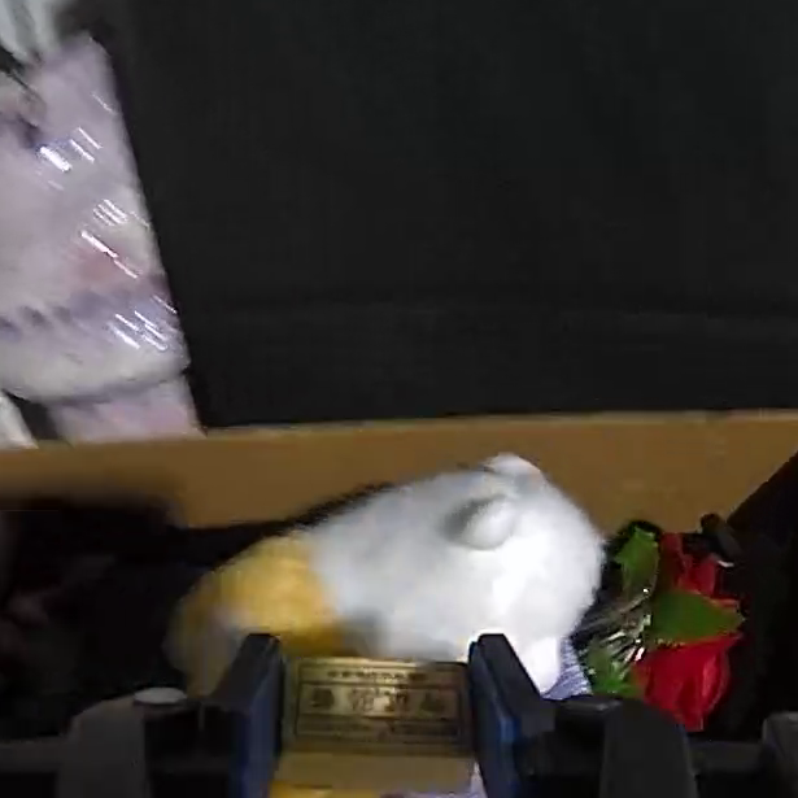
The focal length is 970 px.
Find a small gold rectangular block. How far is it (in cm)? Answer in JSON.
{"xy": [371, 709], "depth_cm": 13.6}
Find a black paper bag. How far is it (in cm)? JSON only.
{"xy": [479, 53], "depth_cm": 28.3}
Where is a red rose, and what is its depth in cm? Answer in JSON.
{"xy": [687, 650], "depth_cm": 22.7}
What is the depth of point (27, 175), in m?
0.365
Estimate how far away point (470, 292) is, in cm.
32.8
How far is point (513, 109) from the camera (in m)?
0.288
